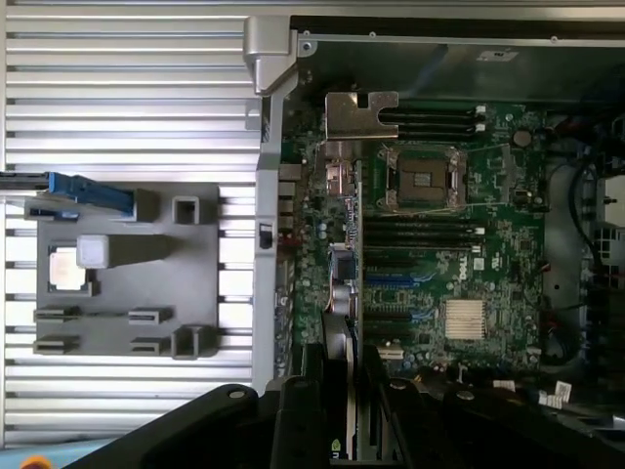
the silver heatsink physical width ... 0.043 metres
